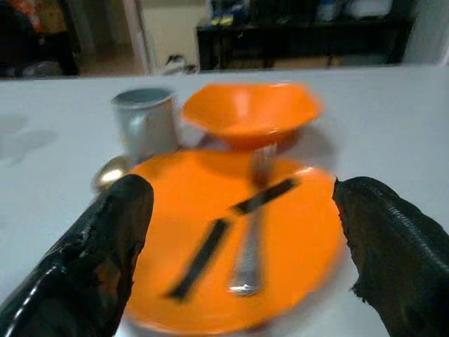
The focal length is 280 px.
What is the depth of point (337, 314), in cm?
18.3
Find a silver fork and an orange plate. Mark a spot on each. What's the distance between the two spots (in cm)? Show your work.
Silver fork: at (245, 281), depth ≈ 20.1 cm
Orange plate: at (251, 116), depth ≈ 44.3 cm
Difference in the image plane ≈ 16.2 cm
Depth difference = 44.3 − 20.1 = 24.2 cm
Total distance = √(difference in the image plane² + depth difference²) = √(16.2² + 24.2²) = 29.1 cm
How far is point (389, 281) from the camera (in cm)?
7.0
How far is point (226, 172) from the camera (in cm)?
32.3
